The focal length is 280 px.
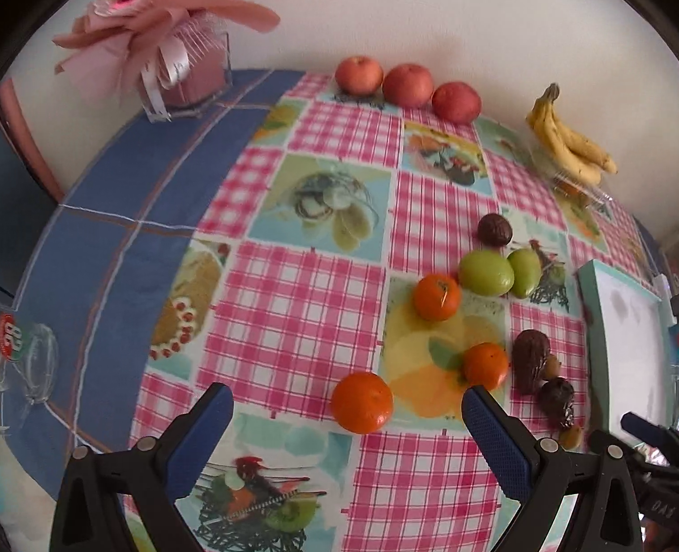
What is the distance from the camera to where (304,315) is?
0.657ft

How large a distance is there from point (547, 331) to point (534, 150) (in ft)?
0.898

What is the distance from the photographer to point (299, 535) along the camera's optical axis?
0.397 feet

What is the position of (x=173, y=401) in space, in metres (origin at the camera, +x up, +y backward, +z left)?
(-0.088, -0.159, 0.123)

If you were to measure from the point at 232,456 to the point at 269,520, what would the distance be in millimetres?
53

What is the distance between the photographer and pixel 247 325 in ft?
0.630

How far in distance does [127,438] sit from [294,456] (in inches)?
5.39

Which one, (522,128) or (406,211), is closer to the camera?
(406,211)

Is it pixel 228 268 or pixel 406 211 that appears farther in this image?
pixel 406 211

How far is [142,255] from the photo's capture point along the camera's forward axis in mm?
210

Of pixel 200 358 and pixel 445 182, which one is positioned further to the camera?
pixel 445 182

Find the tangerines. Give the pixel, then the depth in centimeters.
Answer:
(362, 402), 14.7 centimeters

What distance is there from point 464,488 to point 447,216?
24.9 centimetres

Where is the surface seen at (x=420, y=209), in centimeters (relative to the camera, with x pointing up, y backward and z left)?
(6.7, -25.9, -8.0)

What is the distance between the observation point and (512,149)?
359mm

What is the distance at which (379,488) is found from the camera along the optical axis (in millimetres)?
145

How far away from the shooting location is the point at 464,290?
0.735ft

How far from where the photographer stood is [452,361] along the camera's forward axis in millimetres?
194
